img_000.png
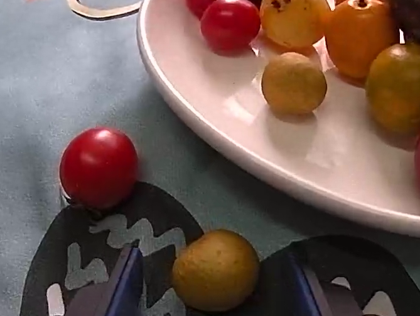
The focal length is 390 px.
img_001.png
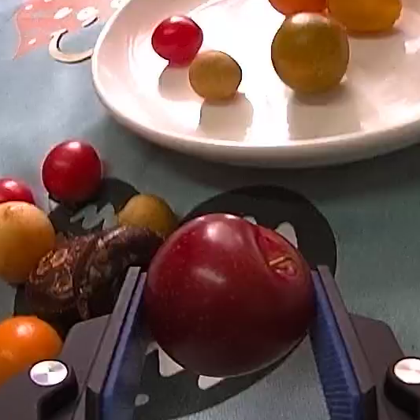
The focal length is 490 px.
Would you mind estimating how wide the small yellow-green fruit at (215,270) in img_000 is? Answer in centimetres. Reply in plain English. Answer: For the small yellow-green fruit at (215,270) in img_000, the width is 2.7cm.
